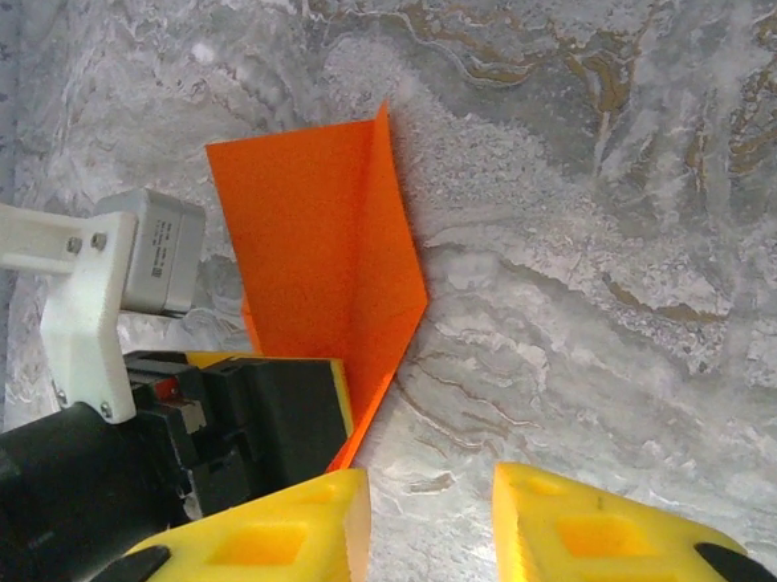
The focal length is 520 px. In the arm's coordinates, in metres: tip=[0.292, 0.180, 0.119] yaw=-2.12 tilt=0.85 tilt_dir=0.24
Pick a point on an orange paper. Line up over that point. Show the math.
Orange paper: pixel (310, 198)
Spot straight below the gripper: (624, 425)
Gap right in the picture ≈ -0.138 m
Gap up in the picture ≈ 0.102 m
Picture right, in the arm's axes = (cos(yaw), sin(yaw)) = (cos(-2.12), sin(-2.12)) = (-0.522, -0.853)
Picture up, in the arm's axes = (-sin(yaw), cos(yaw)) = (0.853, -0.522)
Move = gap right × picture right + gap up × picture up = -0.138 × (-0.522, -0.853) + 0.102 × (0.853, -0.522) = (0.159, 0.064) m
Target = tip + move = (0.292, 0.180) + (0.159, 0.064) = (0.451, 0.244) m
Distance to move = √(0.159² + 0.064²) = 0.171 m
Already lined up (within 0.02 m)? 0.171 ≥ 0.02, so no
